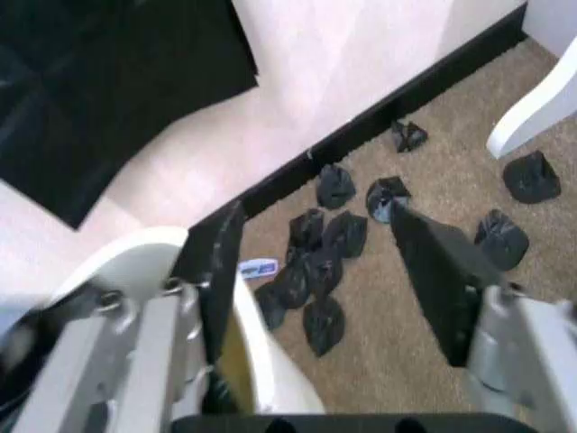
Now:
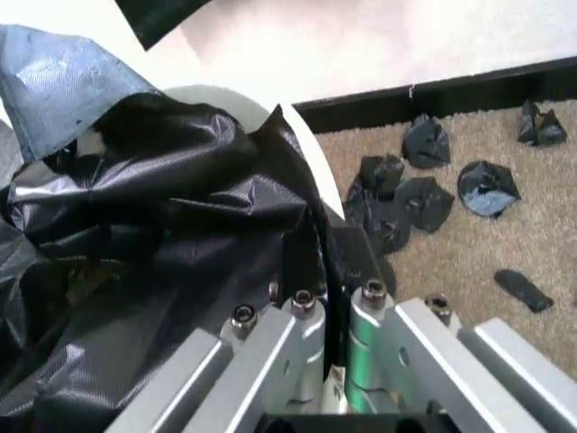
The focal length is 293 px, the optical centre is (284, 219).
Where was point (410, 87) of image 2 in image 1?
[308, 151]
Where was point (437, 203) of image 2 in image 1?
[356, 229]
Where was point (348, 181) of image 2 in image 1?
[283, 248]
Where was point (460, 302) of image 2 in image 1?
[395, 301]
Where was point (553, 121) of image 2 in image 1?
[415, 128]
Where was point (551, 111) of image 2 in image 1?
[410, 122]
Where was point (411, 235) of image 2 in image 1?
[344, 266]
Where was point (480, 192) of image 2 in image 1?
[383, 205]
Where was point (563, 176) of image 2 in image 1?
[435, 163]
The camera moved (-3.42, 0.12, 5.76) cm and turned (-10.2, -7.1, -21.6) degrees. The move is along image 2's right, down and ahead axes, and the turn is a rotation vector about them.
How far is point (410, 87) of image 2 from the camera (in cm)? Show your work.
In image 1: (308, 151)
Lens distortion: small, but non-square pixels can throw off triangulation
Depth by eye ≈ 42.2 cm
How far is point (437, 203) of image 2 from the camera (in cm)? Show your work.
In image 1: (356, 229)
Lens distortion: small
With the camera's turn undone = (356, 229) rotated by (10.2, 7.1, 21.6) degrees = (396, 211)
Parallax in x = 396 - 437 = -41 px
Pixels from centre = 396 - 284 = 112 px
Depth = (focal length * move right - pixels from centre * move ahead) / parallax = (293 * (-3.42) - 112 * 5.76) / (-41) = (-1002.06 - 645.12) / (-41) = -1647.18 / (-41) = 40.2 cm
